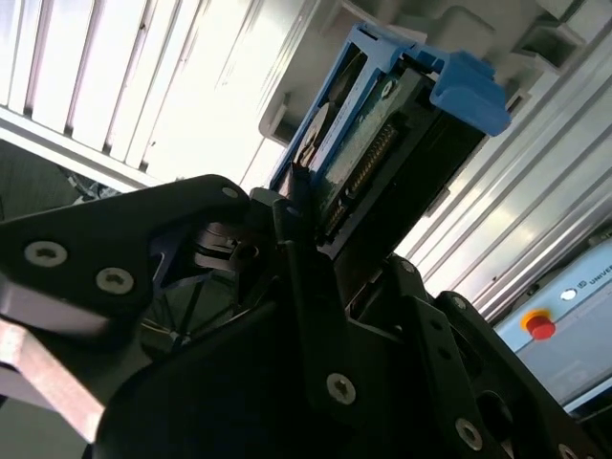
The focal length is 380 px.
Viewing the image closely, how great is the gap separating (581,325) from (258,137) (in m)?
0.46

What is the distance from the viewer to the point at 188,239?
10.0 centimetres

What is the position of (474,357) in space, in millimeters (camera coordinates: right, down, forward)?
(47, 36, 105)

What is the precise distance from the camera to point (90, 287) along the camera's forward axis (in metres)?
0.07

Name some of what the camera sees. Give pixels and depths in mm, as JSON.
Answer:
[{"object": "disk", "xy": [374, 144], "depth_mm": 110}]

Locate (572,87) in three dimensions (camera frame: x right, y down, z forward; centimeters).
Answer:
(25.8, -13.5, 36.0)

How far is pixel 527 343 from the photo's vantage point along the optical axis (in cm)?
49.1

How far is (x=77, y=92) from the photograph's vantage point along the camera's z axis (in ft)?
1.21

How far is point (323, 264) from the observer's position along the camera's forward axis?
0.10 m

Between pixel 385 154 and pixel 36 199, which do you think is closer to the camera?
pixel 385 154

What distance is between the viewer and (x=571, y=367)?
1.696ft

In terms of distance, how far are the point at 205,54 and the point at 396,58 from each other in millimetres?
282

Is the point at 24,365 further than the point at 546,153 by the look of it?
No

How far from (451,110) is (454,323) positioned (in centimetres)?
6.2

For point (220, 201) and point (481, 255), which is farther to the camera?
point (481, 255)

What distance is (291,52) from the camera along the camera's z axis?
0.35m

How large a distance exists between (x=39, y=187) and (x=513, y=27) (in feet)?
4.97

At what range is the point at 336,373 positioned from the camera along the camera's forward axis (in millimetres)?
67
